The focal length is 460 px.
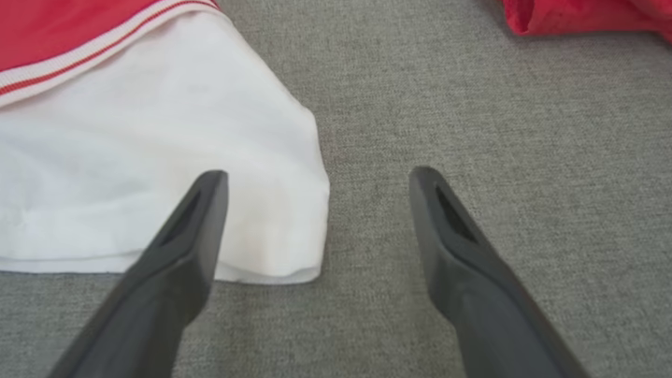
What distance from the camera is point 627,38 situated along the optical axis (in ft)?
0.597

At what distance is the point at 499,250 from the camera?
0.134 m

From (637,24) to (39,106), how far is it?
0.226m

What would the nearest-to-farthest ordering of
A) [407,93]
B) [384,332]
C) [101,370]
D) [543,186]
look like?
[101,370], [384,332], [543,186], [407,93]

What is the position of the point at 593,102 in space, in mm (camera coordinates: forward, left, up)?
(163, -93, 31)

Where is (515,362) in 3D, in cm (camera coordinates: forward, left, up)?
(6.7, -2.6, -2.5)

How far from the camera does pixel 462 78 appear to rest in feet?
0.569

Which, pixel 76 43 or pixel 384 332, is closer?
pixel 384 332

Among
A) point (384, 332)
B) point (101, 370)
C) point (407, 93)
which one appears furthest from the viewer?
point (407, 93)

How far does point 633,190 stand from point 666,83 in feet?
0.183

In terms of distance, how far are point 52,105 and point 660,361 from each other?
7.94 inches

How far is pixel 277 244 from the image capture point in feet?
0.435

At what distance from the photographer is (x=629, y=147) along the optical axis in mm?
151

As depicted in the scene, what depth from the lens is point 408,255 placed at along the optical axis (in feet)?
0.442

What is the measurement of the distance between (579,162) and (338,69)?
9.4 centimetres

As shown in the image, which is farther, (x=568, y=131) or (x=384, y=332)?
(x=568, y=131)

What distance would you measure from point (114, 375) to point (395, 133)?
11.8 centimetres

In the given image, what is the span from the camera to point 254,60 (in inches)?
6.41

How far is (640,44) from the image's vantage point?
7.07 inches

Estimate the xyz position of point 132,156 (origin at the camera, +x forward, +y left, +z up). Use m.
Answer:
(0.152, 0.068, 0.011)

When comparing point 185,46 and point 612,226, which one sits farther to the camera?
point 185,46

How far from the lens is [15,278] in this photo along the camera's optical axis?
0.135 meters

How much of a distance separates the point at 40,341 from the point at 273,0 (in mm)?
167
